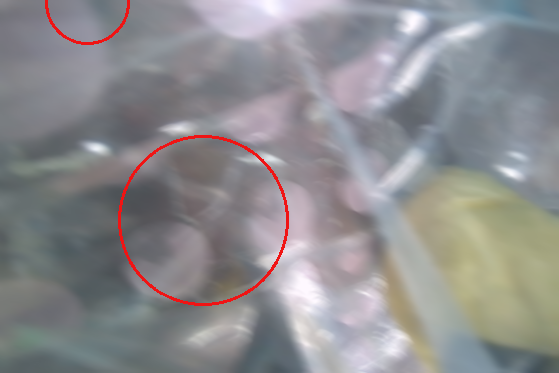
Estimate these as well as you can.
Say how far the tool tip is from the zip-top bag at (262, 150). It measures 0.06 m.
